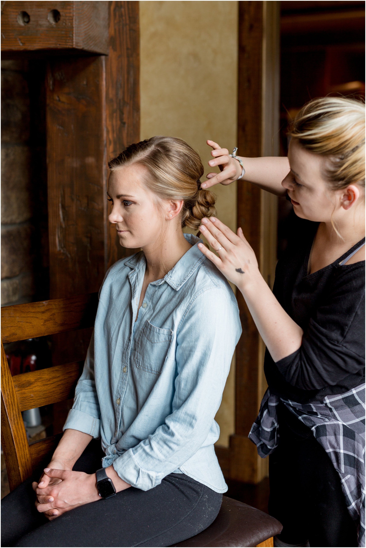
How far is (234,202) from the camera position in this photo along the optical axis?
2.43 meters

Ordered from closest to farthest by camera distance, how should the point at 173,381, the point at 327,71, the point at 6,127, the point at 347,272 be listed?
the point at 347,272 < the point at 173,381 < the point at 6,127 < the point at 327,71

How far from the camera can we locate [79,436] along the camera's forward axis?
4.42 feet

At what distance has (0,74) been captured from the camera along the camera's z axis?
1.92 m

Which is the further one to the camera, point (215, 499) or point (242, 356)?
point (242, 356)

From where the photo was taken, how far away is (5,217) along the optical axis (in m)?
2.06

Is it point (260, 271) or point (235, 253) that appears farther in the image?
point (260, 271)

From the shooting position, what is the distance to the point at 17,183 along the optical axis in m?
2.11

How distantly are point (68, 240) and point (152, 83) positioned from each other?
3.69 ft

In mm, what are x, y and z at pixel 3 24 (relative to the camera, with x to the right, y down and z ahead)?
(-556, -774, 1560)

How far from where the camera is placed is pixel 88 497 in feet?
3.62

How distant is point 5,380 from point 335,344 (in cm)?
80

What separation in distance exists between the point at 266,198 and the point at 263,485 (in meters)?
1.43

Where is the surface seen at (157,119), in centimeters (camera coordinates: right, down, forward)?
(-12, -77, 250)

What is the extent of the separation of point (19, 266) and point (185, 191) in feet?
3.73

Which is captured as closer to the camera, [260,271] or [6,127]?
[6,127]

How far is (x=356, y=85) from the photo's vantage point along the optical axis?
613cm

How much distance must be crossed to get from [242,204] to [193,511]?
5.14 feet

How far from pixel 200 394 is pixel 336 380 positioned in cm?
29

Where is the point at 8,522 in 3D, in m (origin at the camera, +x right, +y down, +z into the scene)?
(-0.41, 0.58, 1.17)

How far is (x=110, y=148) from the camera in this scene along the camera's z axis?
167 centimetres

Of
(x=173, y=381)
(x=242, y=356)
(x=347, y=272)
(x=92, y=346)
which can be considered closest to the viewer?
(x=347, y=272)

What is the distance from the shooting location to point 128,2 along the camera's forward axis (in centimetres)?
167
